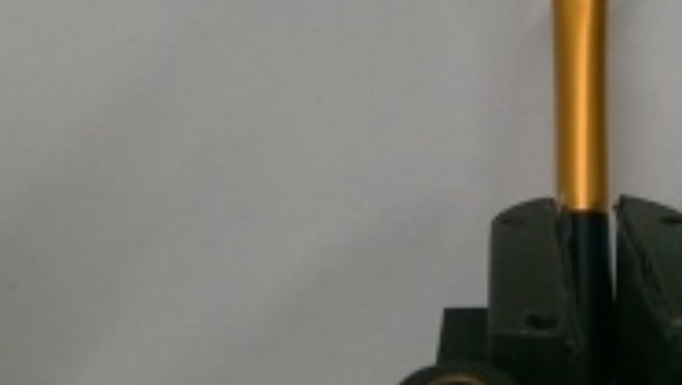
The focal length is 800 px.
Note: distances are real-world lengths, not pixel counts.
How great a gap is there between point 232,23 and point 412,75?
0.034 m

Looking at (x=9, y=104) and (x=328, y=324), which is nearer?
(x=328, y=324)

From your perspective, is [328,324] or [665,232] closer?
[665,232]

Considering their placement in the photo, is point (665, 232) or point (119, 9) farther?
point (119, 9)

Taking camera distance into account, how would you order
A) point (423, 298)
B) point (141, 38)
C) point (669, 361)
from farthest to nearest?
point (141, 38), point (423, 298), point (669, 361)

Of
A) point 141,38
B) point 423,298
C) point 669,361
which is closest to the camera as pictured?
point 669,361

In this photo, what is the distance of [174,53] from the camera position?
149 mm

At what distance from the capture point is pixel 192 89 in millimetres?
146

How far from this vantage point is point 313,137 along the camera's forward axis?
13.8 cm

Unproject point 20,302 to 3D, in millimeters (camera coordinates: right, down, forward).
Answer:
(-51, 18, 142)

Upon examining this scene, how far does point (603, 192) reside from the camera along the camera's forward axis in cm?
9.1

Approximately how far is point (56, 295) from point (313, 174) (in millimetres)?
46

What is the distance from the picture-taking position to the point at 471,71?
13.5cm

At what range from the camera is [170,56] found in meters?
0.149

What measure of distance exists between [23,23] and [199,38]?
0.033m

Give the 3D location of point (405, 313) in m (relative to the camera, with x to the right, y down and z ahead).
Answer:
(0.010, 0.019, 0.125)

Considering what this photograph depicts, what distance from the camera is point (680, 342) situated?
6.8 centimetres

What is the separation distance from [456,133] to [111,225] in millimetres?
59

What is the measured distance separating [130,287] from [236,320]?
0.019 metres

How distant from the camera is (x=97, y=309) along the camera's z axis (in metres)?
0.138

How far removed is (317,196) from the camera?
13.5cm

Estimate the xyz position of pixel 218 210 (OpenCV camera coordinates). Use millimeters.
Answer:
(-19, 3, 138)
